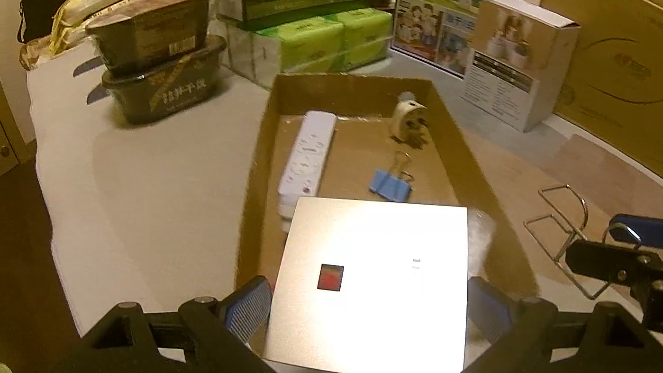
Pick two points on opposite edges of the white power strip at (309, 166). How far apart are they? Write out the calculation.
True size ≈ 4.2 cm
Edges: (287, 160), (323, 170)
Size in the image = sqrt((323 - 287)^2 + (170 - 160)^2) = 37 px
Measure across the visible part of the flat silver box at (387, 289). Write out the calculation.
True size ≈ 8.3 cm
Edges: (276, 282), (467, 295)
Size in the image = sqrt((467 - 276)^2 + (295 - 282)^2) = 191 px
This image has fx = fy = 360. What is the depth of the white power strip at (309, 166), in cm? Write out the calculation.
Depth = focal length * true size / size in the image = 360 * 4.2 / 37 = 40.9 cm
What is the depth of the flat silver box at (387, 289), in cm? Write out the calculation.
Depth = focal length * true size / size in the image = 360 * 8.3 / 191 = 15.6 cm
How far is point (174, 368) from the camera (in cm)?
5.7
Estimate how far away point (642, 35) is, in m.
0.401
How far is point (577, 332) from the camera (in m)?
0.080
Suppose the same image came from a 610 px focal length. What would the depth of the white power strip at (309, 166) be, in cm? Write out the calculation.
Depth = focal length * true size / size in the image = 610 * 4.2 / 37 = 69.2 cm
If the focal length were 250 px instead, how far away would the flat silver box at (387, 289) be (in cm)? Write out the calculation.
Depth = focal length * true size / size in the image = 250 * 8.3 / 191 = 10.9 cm
